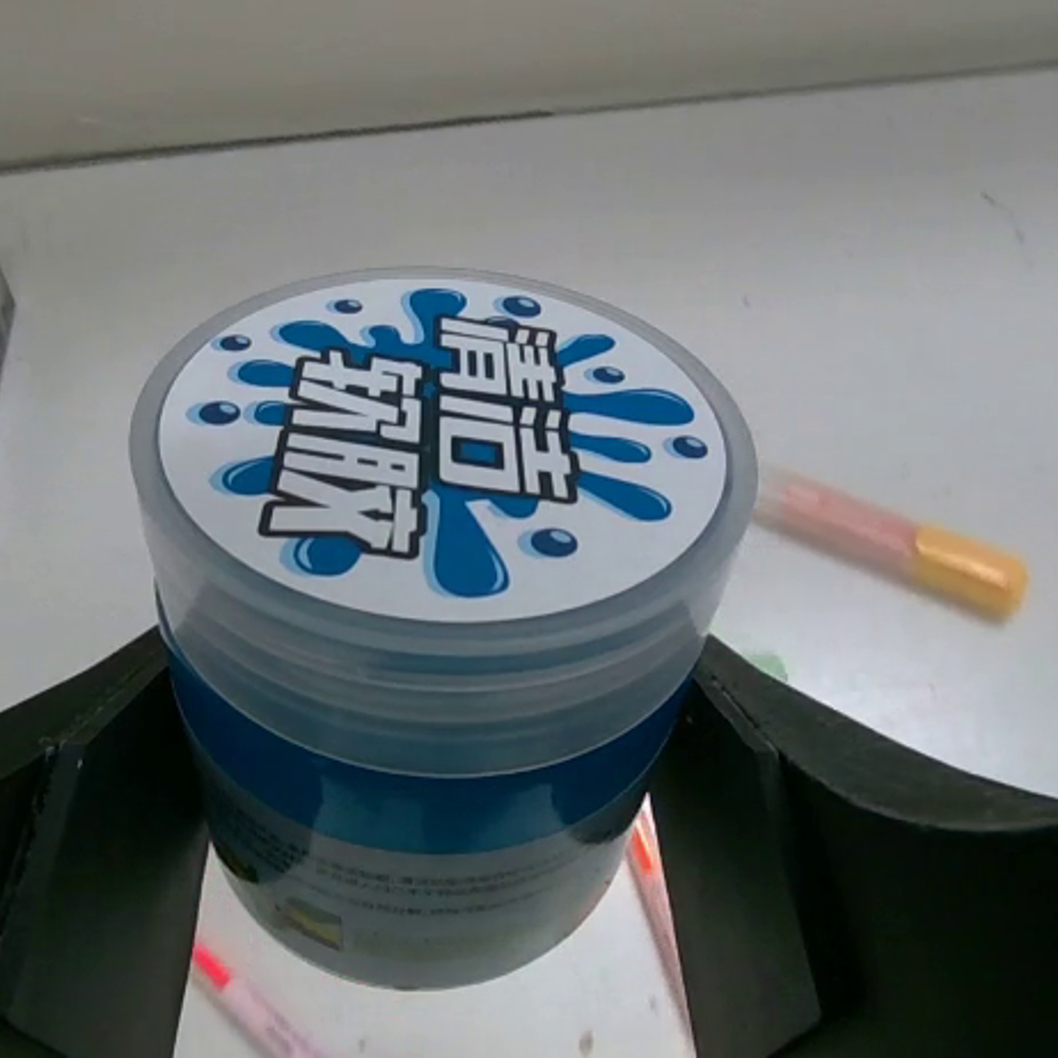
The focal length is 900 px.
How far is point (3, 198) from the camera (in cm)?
53.0
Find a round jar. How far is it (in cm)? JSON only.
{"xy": [449, 498], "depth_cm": 8.3}
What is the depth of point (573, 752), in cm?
8.4
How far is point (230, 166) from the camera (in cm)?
53.7
